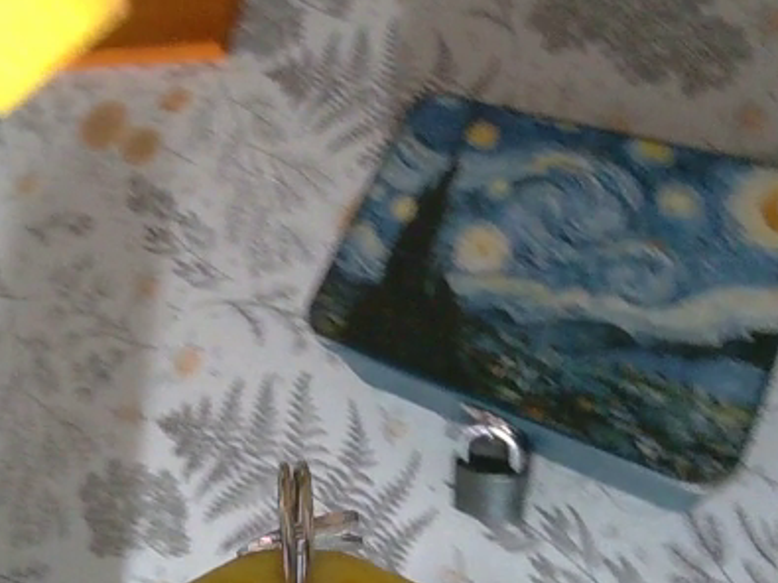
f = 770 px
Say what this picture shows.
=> It shows a blue tin with a swirling starry night painting on its lid and a padlock beside it, on a pale cloth printed with leaves.
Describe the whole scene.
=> A blue tin decorated with a painting of a swirling night sky lies on a pale cloth with grey fern and leaf prints. A metal padlock is next to the tin's near edge, and a metal gripper tip with something yellow below it shows at the bottom. Blurry yellow and orange shapes fill the top left corner.
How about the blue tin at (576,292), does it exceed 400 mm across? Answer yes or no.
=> No
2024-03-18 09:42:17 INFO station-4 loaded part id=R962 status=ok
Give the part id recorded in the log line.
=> The part id is R962.
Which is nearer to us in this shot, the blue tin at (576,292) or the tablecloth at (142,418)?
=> The blue tin
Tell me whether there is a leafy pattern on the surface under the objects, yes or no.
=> Yes, there is.
